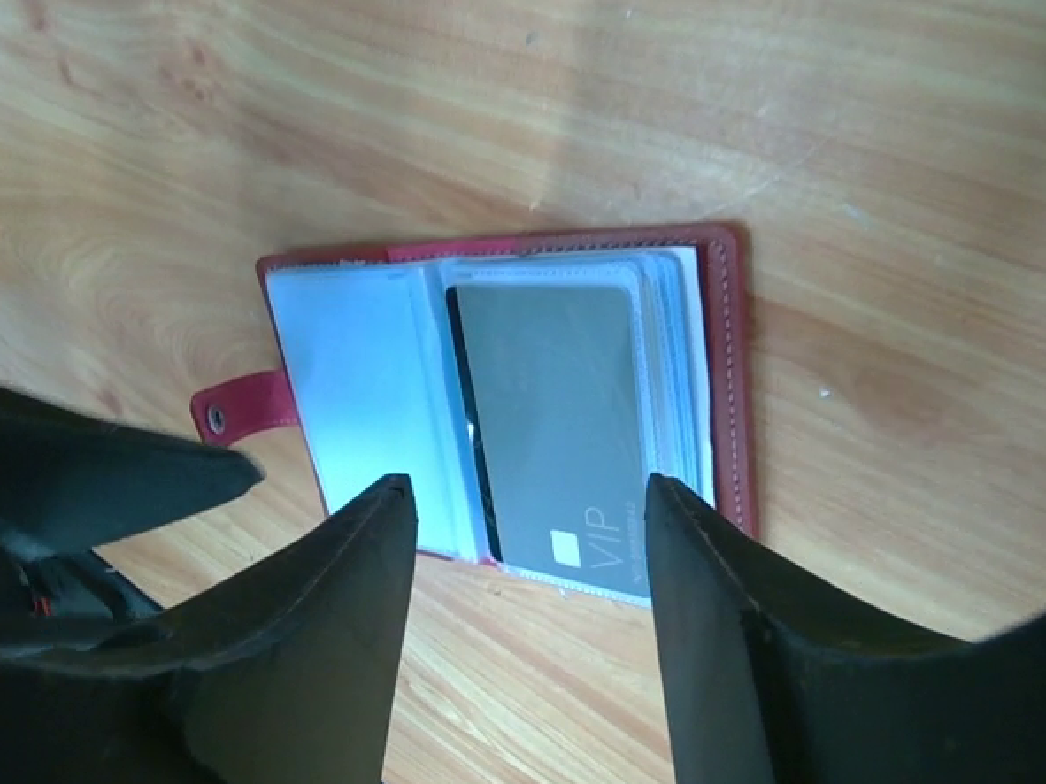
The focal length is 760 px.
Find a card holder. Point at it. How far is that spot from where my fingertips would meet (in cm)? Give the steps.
Where the fingertips would meet: pixel (498, 491), depth: about 14.9 cm
Card holder: pixel (383, 395), depth: about 23.1 cm
Forward = object depth - fingertip depth = 23.1 - 14.9 = 8.2 cm
Right of the fingertips: about -3.8 cm
Down from the fingertips: about -1.9 cm
Distance = sqrt(forward^2 + right^2 + down^2) = sqrt(8.2^2 + (-3.8)^2 + (-1.9)^2) = 9.2 cm
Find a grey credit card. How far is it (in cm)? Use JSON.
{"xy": [544, 342], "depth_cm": 19.3}
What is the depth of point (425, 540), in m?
0.245
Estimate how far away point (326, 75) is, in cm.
21.4
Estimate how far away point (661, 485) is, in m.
0.133
